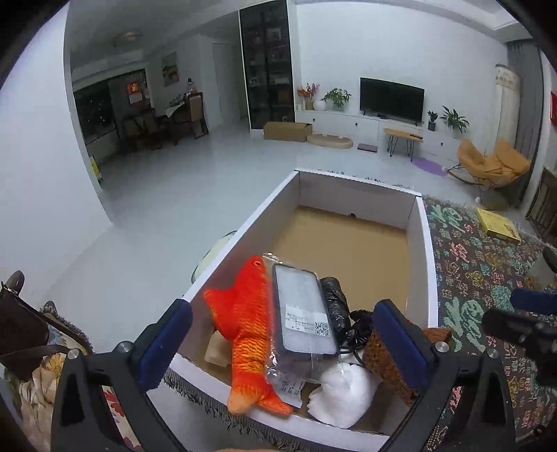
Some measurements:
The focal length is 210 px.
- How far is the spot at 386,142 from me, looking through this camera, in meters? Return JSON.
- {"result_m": 2.361}
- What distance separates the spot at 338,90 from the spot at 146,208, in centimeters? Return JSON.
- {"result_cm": 278.4}
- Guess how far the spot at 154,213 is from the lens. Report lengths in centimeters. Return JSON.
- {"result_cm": 163.8}
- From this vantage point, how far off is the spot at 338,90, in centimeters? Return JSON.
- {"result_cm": 237.1}
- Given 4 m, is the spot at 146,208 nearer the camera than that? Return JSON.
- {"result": true}
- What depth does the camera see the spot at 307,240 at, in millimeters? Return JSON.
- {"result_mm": 430}
